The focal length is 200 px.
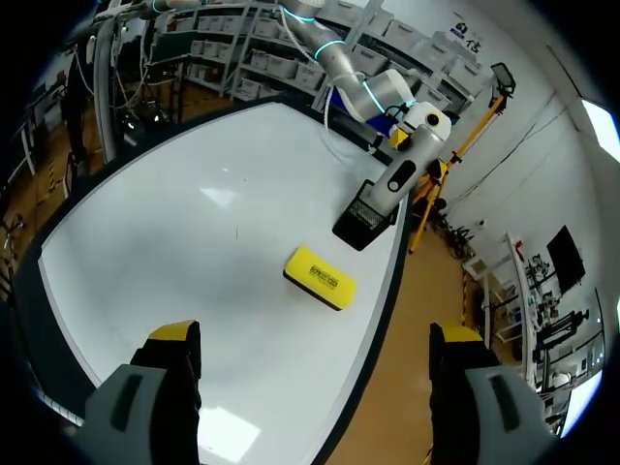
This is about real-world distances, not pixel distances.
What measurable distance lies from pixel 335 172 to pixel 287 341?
410mm

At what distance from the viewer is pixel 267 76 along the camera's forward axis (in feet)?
5.506

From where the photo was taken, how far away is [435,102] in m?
1.129

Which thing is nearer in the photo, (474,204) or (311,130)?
(311,130)

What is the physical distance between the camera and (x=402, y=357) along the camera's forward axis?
44.11 inches

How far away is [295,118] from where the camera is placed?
0.613m

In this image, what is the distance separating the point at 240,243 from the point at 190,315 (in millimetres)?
134

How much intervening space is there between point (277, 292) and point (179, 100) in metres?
1.841

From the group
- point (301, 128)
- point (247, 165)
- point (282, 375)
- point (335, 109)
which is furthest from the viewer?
point (335, 109)

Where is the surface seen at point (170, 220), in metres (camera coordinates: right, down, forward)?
(-0.234, -0.027, 0.269)

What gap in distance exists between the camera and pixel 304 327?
10.58 inches

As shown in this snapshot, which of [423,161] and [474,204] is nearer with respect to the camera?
[423,161]

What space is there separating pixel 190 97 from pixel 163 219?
2823 mm

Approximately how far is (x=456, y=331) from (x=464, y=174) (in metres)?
2.544

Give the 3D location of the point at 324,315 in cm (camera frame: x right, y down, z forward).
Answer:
(1.3, 11.7, 29.0)

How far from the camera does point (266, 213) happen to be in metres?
0.353

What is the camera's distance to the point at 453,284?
1754 mm

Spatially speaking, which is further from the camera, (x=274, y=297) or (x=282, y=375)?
(x=274, y=297)

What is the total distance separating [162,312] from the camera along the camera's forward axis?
0.198 meters

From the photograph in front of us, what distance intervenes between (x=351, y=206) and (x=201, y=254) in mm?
258

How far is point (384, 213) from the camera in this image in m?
0.320

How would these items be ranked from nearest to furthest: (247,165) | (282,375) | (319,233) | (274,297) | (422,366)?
1. (282,375)
2. (274,297)
3. (319,233)
4. (247,165)
5. (422,366)

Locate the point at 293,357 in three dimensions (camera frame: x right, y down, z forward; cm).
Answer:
(-2.9, 16.1, 23.8)
